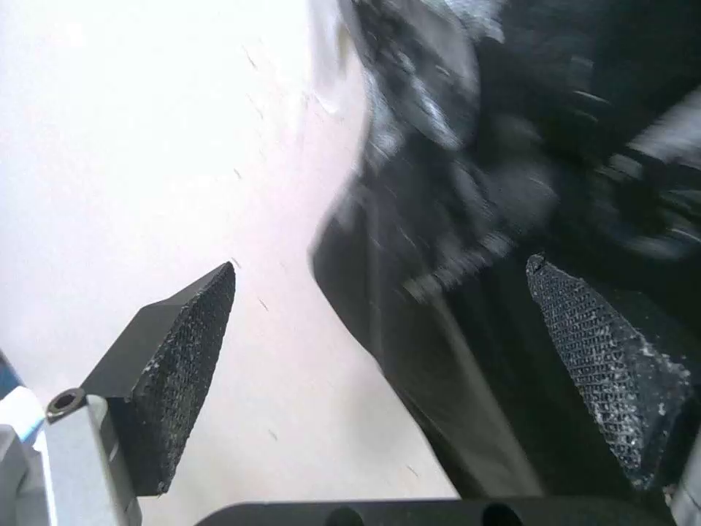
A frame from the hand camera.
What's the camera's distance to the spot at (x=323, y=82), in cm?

about 22.5 cm

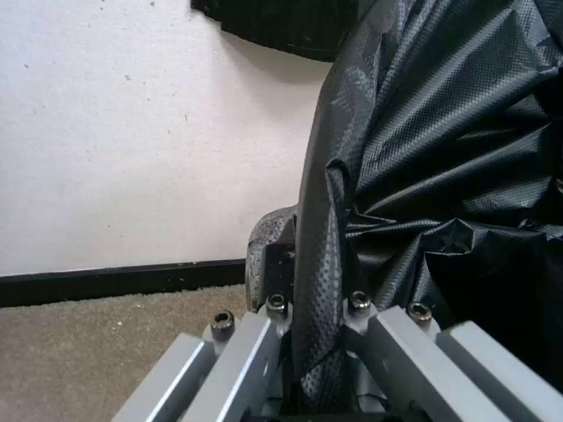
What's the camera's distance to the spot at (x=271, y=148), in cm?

about 49.5 cm

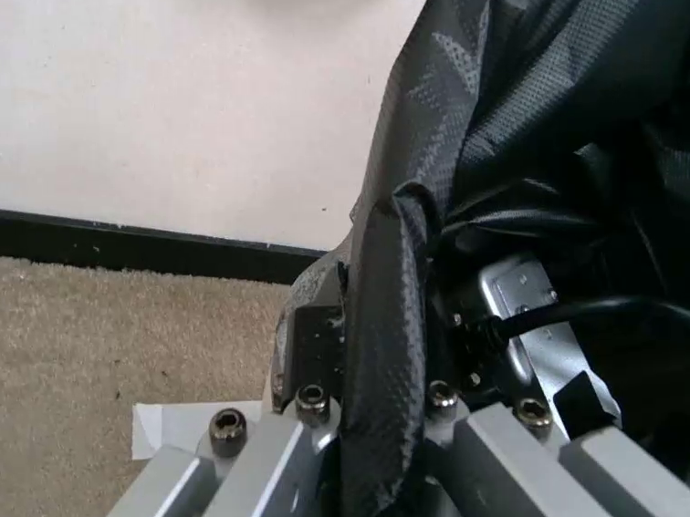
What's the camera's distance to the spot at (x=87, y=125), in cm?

about 47.0 cm

